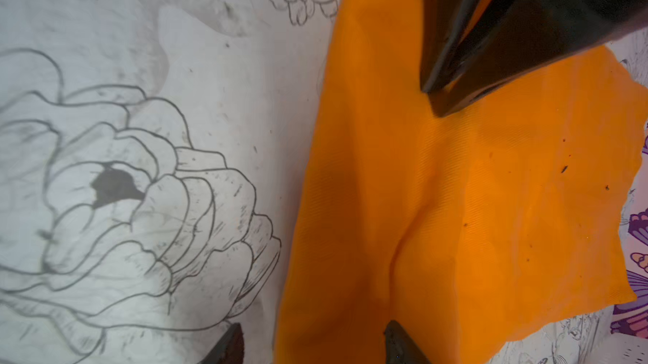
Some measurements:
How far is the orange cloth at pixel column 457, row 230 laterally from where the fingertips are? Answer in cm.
Close to 7.9 centimeters to the right.
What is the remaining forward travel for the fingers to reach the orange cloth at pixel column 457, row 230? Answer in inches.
2.1 inches forward.
